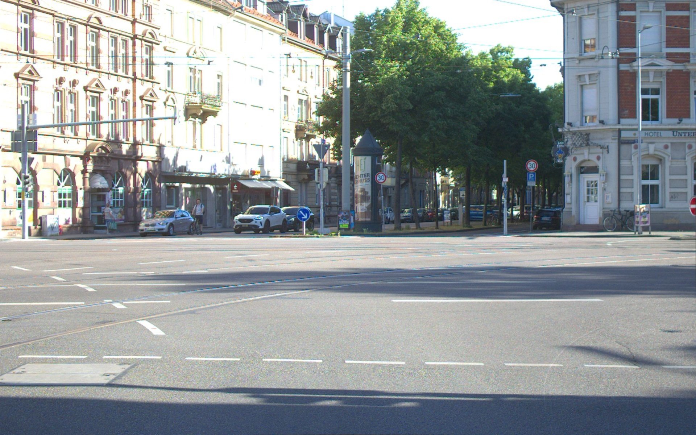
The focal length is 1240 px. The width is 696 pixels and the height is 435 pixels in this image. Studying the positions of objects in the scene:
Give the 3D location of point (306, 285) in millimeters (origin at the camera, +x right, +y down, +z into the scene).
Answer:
(-609, 1136, 19504)

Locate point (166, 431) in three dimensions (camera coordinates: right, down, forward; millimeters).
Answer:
(-1129, 1370, 7826)

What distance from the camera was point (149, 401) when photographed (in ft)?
28.8

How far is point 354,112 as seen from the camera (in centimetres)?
6163

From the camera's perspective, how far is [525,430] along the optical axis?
811cm

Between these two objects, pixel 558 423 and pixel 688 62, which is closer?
pixel 558 423

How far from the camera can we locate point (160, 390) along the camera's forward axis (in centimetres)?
918

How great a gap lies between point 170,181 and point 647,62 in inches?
1252

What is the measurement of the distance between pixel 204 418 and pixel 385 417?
4.01ft

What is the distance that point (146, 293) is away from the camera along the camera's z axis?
58.5 ft

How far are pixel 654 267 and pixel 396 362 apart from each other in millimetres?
14119

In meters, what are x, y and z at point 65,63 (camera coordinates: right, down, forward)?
(-14.58, -7.70, 64.54)

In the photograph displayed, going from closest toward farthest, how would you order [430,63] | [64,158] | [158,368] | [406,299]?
1. [158,368]
2. [406,299]
3. [64,158]
4. [430,63]

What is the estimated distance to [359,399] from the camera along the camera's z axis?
29.8ft

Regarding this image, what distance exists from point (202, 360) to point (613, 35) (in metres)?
50.0

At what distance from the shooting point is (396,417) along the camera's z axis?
27.3 ft

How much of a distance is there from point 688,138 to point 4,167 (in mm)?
32107

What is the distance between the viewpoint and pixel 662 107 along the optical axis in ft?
208

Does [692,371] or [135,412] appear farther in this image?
[692,371]

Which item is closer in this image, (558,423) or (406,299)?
(558,423)

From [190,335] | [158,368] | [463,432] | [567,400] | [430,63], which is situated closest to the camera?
[463,432]

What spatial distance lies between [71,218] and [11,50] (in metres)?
10.4

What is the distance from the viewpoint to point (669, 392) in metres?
9.57
